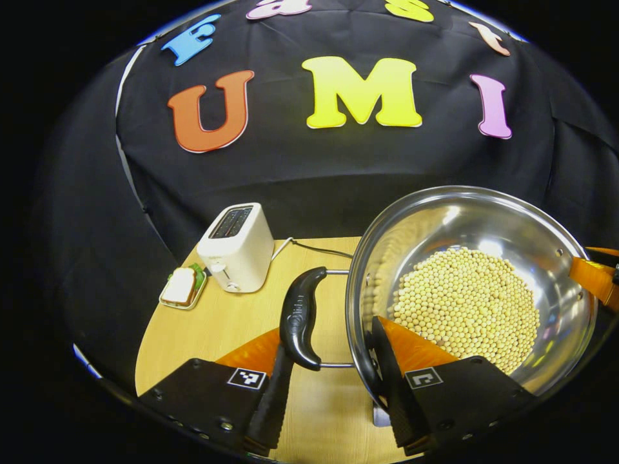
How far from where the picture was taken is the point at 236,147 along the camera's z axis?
1.673 feet

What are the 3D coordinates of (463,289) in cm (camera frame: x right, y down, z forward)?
(14.5, 6.3, 15.0)

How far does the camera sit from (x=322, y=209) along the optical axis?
0.61 m

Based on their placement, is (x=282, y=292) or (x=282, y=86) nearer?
(x=282, y=292)

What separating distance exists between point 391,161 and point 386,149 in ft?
0.14

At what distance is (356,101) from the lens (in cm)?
41.2

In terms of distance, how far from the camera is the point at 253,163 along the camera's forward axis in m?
0.54

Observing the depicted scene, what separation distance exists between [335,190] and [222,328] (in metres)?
0.48

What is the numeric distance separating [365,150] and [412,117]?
0.569ft

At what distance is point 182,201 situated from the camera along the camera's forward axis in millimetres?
599

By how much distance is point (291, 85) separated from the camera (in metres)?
0.39

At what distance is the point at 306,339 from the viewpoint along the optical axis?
10.1 cm

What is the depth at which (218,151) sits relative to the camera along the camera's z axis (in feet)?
1.69

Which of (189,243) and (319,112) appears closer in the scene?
(319,112)

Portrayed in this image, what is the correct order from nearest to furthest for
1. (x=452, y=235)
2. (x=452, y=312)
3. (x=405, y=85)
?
1. (x=452, y=312)
2. (x=452, y=235)
3. (x=405, y=85)

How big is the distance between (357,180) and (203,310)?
50.8 centimetres

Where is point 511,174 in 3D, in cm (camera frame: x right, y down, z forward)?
(71.0, -24.7, 44.3)

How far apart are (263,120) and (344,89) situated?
223mm

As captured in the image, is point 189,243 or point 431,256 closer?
point 431,256

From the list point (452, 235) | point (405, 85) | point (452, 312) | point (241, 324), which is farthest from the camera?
point (405, 85)

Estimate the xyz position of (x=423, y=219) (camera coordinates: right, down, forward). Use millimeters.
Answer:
(106, -14, 173)

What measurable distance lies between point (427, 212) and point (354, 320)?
13.4 centimetres

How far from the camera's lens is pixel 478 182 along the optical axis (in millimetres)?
504
